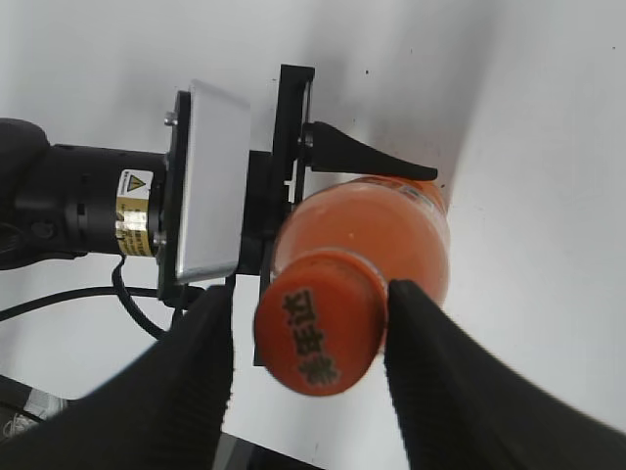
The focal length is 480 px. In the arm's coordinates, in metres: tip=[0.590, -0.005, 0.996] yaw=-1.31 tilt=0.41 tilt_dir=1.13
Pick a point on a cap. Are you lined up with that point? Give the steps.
Cap: at (318, 333)
Going straight down, the gripper lands at: (310, 319)
Offset right in the picture ≈ 0.007 m
Offset up in the picture ≈ 0.003 m
Picture right, in the arm's axes = (cos(yaw), sin(yaw)) = (cos(-1.31), sin(-1.31)) = (0.258, -0.966)
Picture up, in the arm's axes = (-sin(yaw), cos(yaw)) = (0.966, 0.258)
Move = offset right × picture right + offset up × picture up = 0.007 × (0.258, -0.966) + 0.003 × (0.966, 0.258) = (0.005, -0.006) m
New position = tip + move = (0.590, -0.005) + (0.005, -0.006) = (0.595, -0.011) m
Length of the move = √(0.005² + (-0.006)²) = 0.008 m
Lined up (within 0.02 m)? 0.008 < 0.02, so yes
